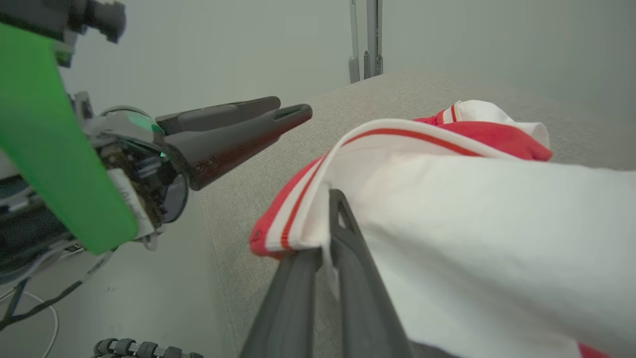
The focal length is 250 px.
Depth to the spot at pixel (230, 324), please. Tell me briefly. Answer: The depth is 18.5 cm.
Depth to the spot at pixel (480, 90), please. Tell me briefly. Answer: The depth is 37.4 cm.
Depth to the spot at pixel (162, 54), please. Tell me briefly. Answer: The depth is 72.5 cm.
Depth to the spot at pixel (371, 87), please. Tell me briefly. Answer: The depth is 43.0 cm.
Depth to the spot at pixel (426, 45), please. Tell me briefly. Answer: The depth is 80.9 cm.
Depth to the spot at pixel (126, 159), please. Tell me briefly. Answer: The depth is 9.5 cm.
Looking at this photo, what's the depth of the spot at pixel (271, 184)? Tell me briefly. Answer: Roughly 27.5 cm.
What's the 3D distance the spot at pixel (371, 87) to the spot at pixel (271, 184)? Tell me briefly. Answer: About 27.1 cm apart.
